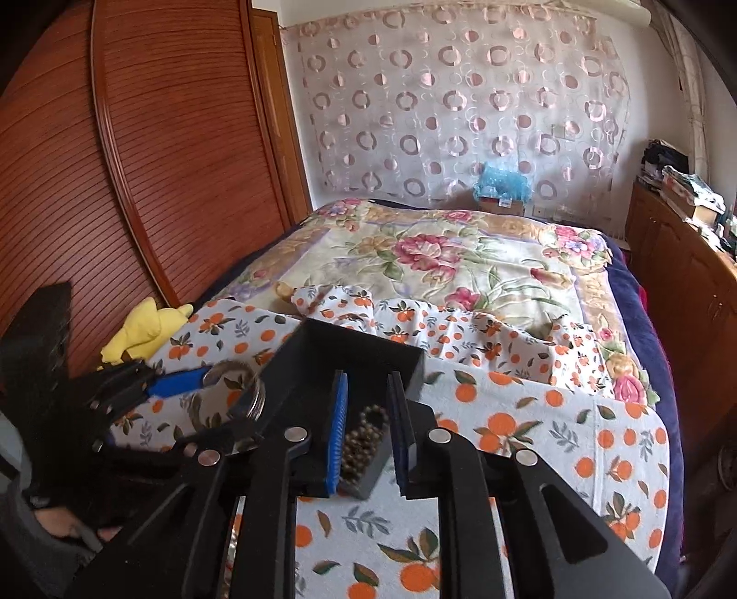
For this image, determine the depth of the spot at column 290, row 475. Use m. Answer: 0.064
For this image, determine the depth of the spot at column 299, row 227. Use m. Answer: 1.260
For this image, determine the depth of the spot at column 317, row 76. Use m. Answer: 1.522
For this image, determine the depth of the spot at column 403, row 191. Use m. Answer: 1.947
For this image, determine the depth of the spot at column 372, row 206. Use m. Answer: 1.339
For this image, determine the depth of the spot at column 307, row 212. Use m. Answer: 2.265
